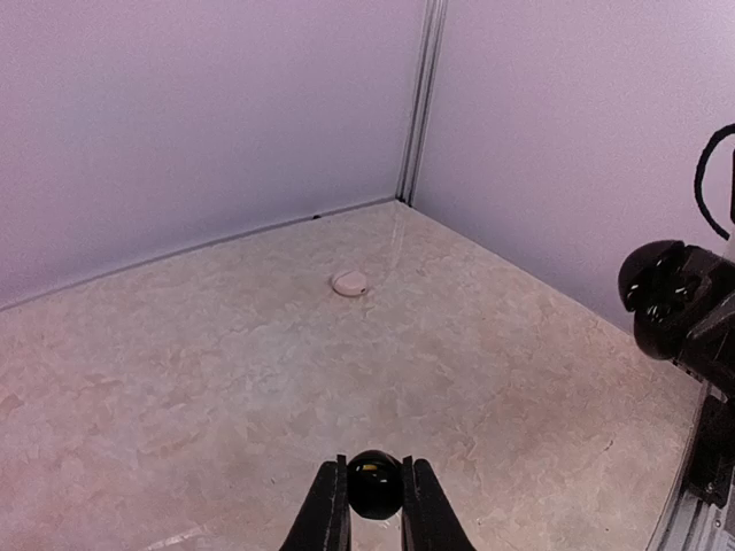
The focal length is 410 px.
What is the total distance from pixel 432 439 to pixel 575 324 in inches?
13.19

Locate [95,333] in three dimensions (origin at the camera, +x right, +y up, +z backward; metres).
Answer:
(-0.337, -0.071, -0.420)

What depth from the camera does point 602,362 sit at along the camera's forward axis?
497 millimetres

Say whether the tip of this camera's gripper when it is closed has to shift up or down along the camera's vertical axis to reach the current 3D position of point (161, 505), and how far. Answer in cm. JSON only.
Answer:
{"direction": "down", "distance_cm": 14.0}

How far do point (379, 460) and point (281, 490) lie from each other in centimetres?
26.3

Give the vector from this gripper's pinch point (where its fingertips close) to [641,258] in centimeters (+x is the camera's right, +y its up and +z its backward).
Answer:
(11.9, 5.8, -5.7)

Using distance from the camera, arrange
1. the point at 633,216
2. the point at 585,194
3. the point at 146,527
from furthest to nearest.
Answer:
the point at 585,194 > the point at 633,216 > the point at 146,527

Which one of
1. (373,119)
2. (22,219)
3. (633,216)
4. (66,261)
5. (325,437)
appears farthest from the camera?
(373,119)

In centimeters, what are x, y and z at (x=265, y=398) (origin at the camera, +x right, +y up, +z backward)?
(-10.5, -12.4, -39.1)

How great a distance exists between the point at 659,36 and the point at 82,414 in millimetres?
915

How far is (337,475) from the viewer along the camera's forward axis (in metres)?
0.083

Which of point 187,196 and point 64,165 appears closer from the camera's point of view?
point 64,165

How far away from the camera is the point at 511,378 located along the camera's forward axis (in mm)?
460

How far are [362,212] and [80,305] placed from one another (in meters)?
0.538

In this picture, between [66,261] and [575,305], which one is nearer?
[66,261]

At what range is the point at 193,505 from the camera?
278 millimetres

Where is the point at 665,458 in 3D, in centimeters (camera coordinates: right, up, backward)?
(35.0, -21.5, -35.5)

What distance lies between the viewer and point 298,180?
2.410ft

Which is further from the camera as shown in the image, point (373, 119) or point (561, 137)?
point (373, 119)

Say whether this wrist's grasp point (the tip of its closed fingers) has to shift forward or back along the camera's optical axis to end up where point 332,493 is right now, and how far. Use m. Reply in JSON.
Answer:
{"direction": "back", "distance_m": 0.019}

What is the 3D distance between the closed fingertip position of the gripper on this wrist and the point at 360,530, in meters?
0.246

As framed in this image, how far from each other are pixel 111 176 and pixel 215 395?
0.362 metres

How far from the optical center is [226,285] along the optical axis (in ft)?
1.783

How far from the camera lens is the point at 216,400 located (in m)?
0.378

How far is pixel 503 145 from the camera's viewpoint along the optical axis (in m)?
0.730

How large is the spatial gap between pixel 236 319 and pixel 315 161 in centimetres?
37.6

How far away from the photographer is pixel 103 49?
1.306 feet
